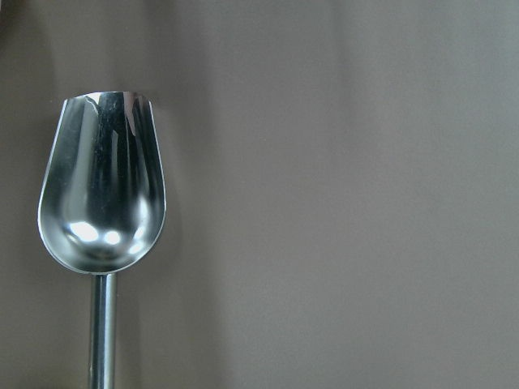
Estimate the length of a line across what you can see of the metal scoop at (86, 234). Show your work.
Real size ≈ 8.6 cm
Endpoints: (39, 225), (150, 248)
Size in pixels = √((150 − 39)² + (248 − 225)²) = 113 px
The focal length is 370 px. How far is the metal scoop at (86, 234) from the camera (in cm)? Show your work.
Depth = focal length × real size / size in pixels = 370 × 8.6 / 113 = 28.2 cm
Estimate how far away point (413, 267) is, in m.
0.324
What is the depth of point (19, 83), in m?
0.317
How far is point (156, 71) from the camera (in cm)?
31.5
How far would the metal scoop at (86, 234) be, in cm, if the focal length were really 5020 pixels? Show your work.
Depth = focal length × real size / size in pixels = 5020 × 8.6 / 113 = 382.1 cm
